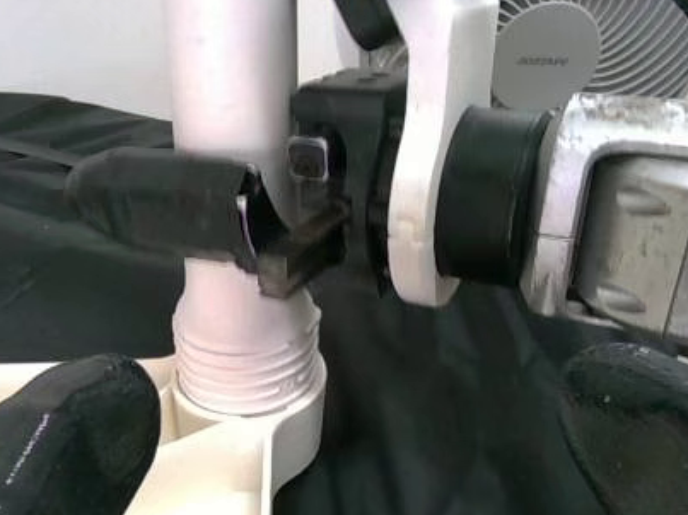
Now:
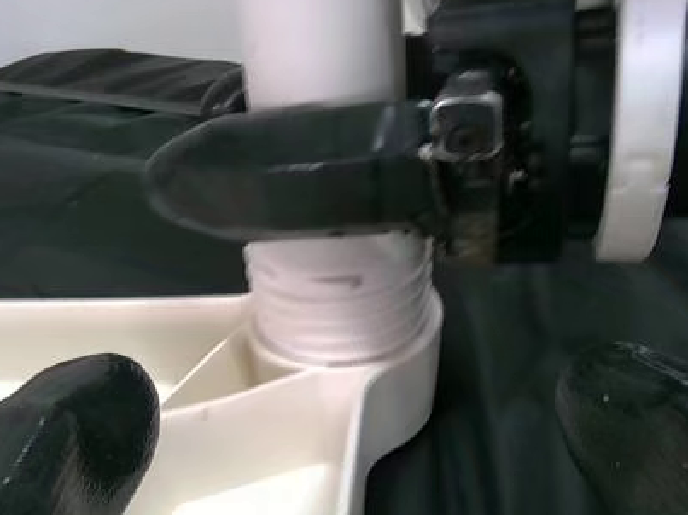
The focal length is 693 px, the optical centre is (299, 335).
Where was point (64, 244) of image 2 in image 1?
[16, 316]
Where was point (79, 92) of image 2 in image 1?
[23, 144]
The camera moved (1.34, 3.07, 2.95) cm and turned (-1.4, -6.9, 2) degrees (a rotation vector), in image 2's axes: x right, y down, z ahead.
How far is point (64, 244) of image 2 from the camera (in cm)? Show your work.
Match in image 1: (16, 316)
Lens distortion: small
Without the rotation = (16, 316) rotated by (1.4, 6.9, -2) degrees = (108, 308)
Parallax in y = 308 - 244 = 64 px
Pixels from centre = 308 - 335 = -27 px
Depth = (focal length * move down - pixels from centre * move ahead) / parallax = (693 * 3.07 - (-27) * 2.95) / 64 = (2127.51 - (-79.65)) / 64 = 2207.16 / 64 = 34.5 cm
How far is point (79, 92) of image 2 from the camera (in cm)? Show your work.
Match in image 1: (23, 144)
Lens distortion: small
Without the rotation = (23, 144) rotated by (1.4, 6.9, -2) degrees = (108, 142)
Parallax in y = 142 - 92 = 50 px
Pixels from centre = 142 - 335 = -193 px
Depth = (focal length * move down - pixels from centre * move ahead) / parallax = (693 * 3.07 - (-193) * 2.95) / 50 = (2127.51 - (-569.35)) / 50 = 2696.86 / 50 = 53.9 cm
